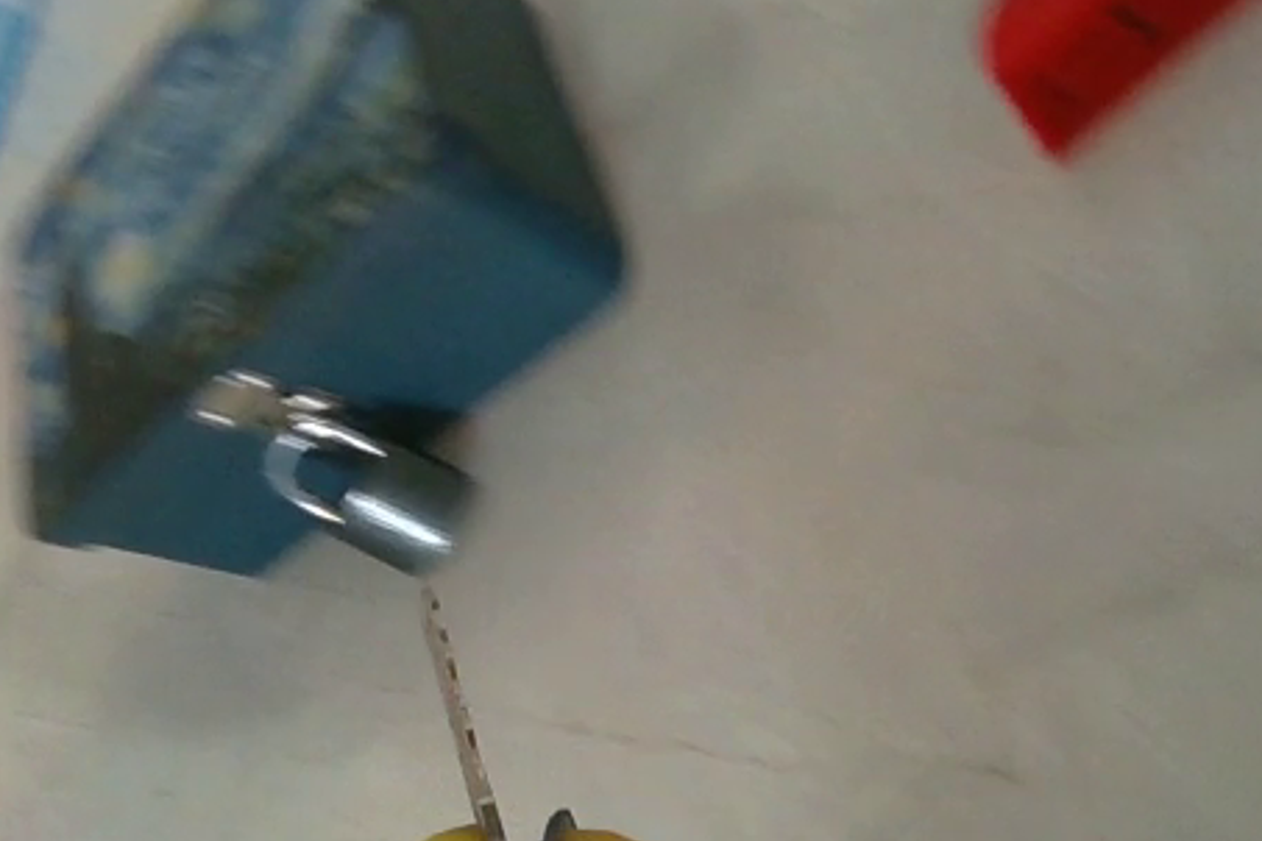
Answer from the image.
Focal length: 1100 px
open gripper how much for the small grey padlock? Answer in mm.
Answer:
28
What's the physical length of the small grey padlock? Answer in mm.
Answer:
53
